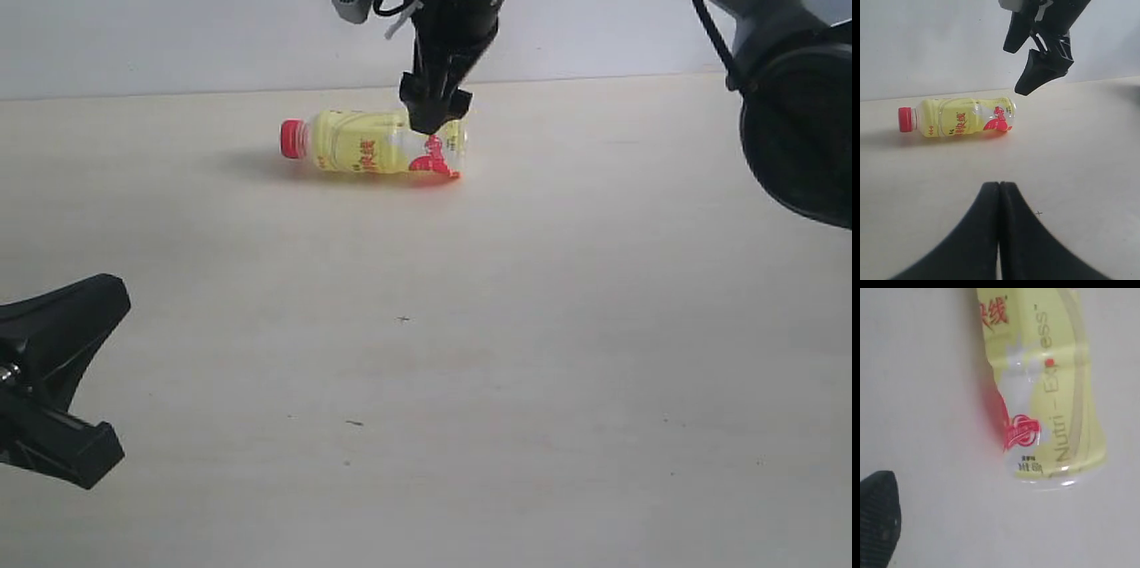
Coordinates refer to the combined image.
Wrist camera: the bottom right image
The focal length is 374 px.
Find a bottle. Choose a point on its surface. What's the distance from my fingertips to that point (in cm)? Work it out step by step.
Where the fingertips would meet: at (1038, 496), depth ~ 12.0 cm
Bottle: at (1035, 360), depth ~ 20.6 cm
Ahead = object depth - fingertip depth = 20.6 - 12.0 = 8.6 cm
Right of the fingertips ~ -0.1 cm
Down from the fingertips ~ -5.0 cm
Distance = sqrt(ahead**2 + right**2 + down**2) = sqrt(8.6**2 + (-0.1)**2 + (-5.0)**2) = 9.9 cm
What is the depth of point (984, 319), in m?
0.22
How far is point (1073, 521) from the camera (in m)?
0.28
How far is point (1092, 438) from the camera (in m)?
0.22
